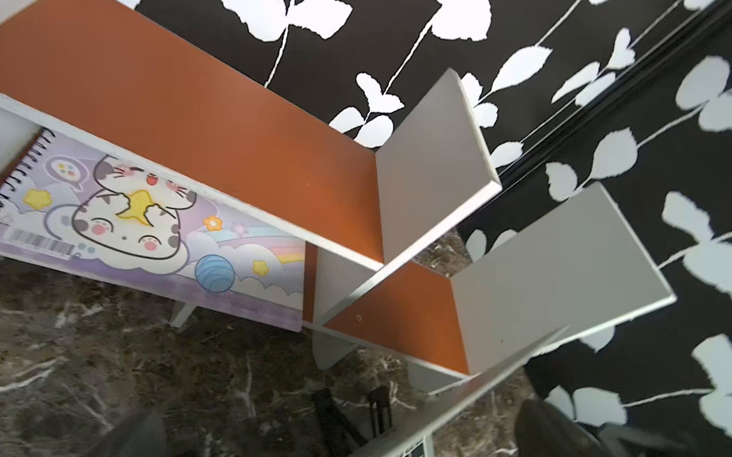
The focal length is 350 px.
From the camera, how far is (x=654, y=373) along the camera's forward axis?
71.9 cm

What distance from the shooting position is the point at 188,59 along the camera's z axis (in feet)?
0.96

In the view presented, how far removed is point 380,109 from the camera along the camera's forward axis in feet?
2.07

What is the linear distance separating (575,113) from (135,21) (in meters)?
0.84

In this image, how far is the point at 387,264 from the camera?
309 mm

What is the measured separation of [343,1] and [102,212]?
0.37 meters

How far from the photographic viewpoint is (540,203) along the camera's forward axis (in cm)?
89.8

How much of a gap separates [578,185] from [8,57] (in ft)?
3.09

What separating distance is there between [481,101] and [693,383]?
0.59 meters

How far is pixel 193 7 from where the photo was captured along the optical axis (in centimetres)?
40.1

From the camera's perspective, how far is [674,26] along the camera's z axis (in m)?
0.69

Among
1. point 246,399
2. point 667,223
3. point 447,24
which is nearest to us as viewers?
point 246,399

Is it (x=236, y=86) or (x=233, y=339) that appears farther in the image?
(x=233, y=339)

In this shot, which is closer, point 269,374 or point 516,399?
point 269,374

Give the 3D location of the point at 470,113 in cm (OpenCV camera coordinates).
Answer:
(8.2, -8.8, 29.5)

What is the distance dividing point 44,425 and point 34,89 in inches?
11.12

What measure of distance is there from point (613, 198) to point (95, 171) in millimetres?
900

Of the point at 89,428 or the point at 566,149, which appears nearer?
the point at 89,428

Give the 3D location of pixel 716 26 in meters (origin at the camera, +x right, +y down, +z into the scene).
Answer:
(0.610, -0.333, 0.685)

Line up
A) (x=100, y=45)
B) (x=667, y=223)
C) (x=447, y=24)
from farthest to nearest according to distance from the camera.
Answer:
(x=667, y=223)
(x=447, y=24)
(x=100, y=45)

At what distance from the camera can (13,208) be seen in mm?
255

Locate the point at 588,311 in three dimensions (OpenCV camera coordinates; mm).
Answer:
(235, 83, 407)

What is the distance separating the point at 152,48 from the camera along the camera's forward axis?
273 mm
